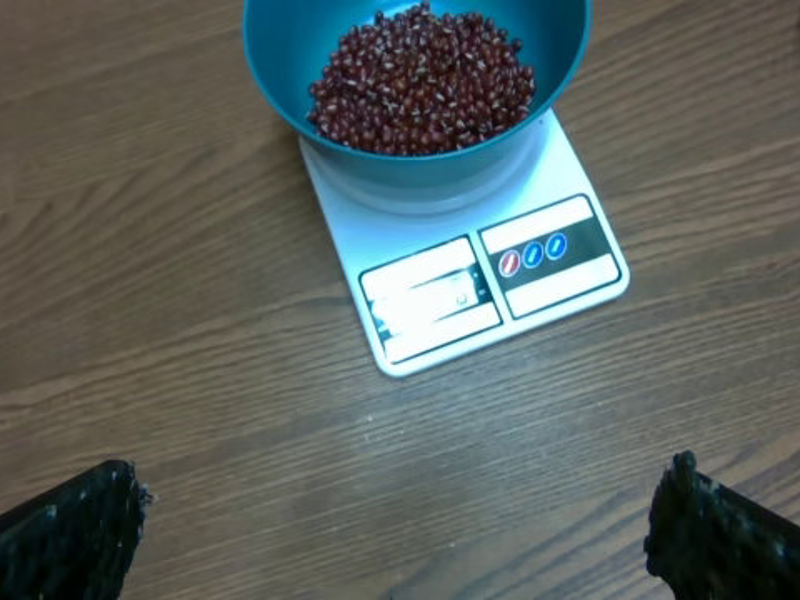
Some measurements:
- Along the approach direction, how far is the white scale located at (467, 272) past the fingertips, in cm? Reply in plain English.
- Moving straight along its axis, the tool tip reaches the level of the white scale located at (467, 272) after 21.3 cm.
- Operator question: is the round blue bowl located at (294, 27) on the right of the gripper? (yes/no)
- No.
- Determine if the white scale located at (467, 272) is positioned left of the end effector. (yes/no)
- No.
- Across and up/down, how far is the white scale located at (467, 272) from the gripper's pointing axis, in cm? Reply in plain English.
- The sideways and vertical offset from the gripper's axis to the white scale located at (467, 272) is 3.5 cm to the right and 4.9 cm down.
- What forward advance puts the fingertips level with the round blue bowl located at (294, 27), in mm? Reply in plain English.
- To be level with the round blue bowl located at (294, 27), the gripper must still advance 261 mm.
